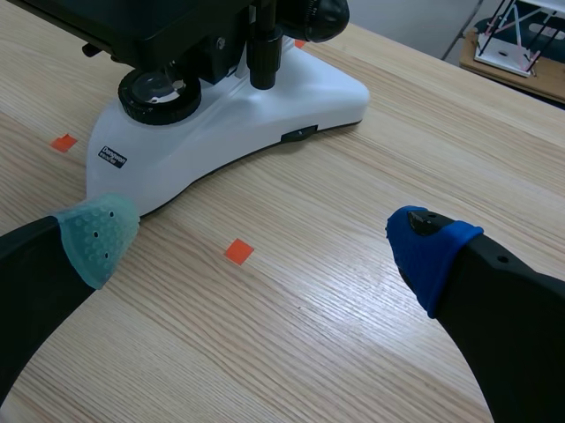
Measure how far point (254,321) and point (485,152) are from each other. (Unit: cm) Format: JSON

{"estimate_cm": 32.4}

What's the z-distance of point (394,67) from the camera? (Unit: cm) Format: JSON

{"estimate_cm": 46.7}

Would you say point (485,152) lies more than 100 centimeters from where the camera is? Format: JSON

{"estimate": false}

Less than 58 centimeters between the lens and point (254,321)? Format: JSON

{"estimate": true}

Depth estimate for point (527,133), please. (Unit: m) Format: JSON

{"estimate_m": 0.422}

